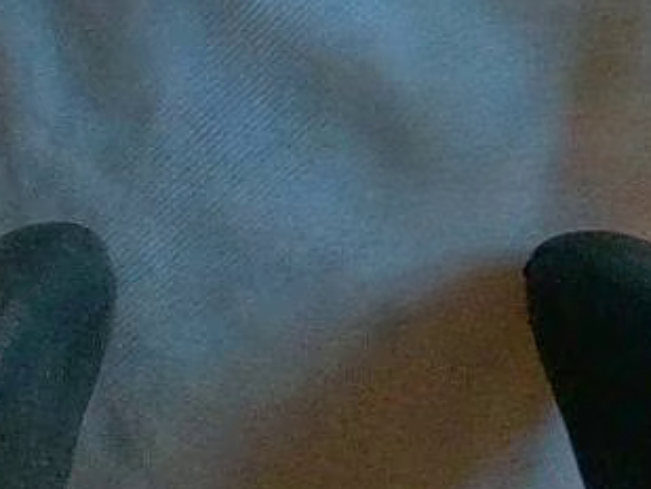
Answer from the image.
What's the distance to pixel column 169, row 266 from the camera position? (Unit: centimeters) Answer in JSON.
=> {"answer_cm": 10.9}
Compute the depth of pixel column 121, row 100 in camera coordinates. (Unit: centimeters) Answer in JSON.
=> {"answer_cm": 10.9}
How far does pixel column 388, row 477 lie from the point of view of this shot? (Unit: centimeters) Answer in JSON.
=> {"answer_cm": 10.3}
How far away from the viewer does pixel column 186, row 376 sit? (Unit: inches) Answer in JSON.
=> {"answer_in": 4.2}
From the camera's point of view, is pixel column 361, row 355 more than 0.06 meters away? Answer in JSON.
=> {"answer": true}
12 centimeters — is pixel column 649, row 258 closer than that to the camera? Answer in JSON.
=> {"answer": true}
